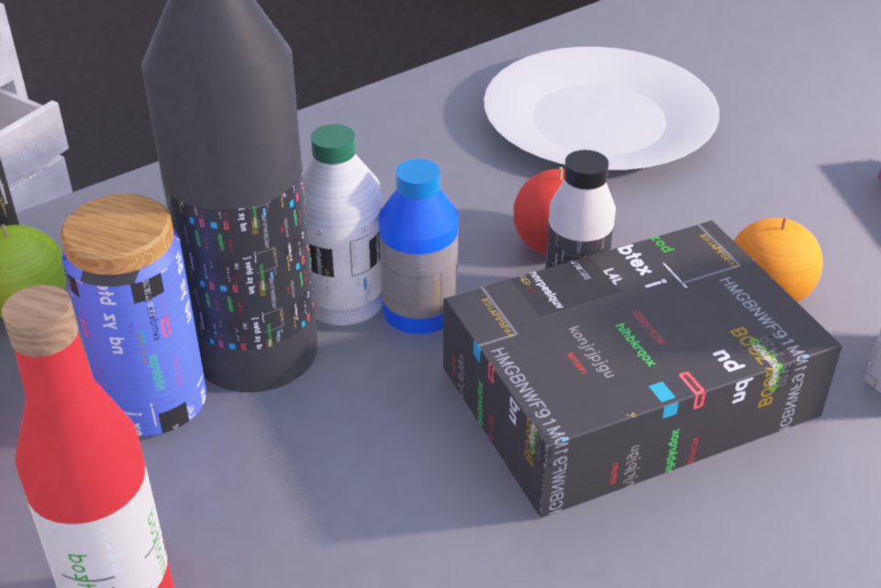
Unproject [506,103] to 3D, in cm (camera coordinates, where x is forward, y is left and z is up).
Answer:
(108.3, -6.0, 17.3)

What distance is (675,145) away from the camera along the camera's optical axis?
1032 millimetres

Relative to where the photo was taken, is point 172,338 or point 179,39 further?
point 172,338

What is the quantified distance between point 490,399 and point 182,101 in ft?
0.871

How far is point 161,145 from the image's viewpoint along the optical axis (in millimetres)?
708

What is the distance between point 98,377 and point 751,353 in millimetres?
414

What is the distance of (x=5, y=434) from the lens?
78.9 cm

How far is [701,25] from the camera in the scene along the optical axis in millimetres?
1227

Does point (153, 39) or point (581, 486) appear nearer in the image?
point (153, 39)

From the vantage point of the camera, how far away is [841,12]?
1249 mm

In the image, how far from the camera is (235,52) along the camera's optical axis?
2.188ft

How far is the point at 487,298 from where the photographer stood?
0.793 m

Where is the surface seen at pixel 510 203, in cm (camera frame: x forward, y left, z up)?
(98.8, -5.8, 7.5)

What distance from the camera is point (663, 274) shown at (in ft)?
2.667

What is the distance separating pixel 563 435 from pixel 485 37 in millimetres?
2086

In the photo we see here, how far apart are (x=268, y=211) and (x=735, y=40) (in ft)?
2.145

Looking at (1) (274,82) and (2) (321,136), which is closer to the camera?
(1) (274,82)
